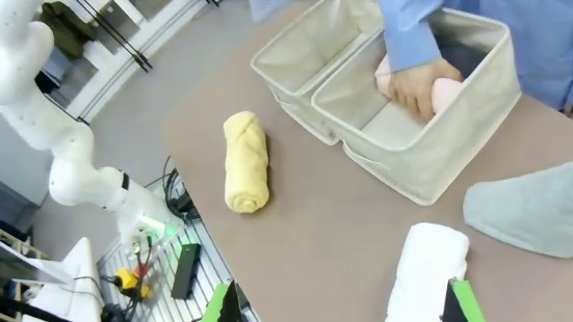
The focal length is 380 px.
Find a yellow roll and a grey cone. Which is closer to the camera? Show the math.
Yellow roll: pixel (245, 189), depth ≈ 66.2 cm
Grey cone: pixel (546, 212), depth ≈ 37.8 cm
Depths: 37.8 < 66.2
Closer: grey cone
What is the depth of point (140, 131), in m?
3.103
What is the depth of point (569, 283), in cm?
42.6
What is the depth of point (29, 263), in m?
0.796
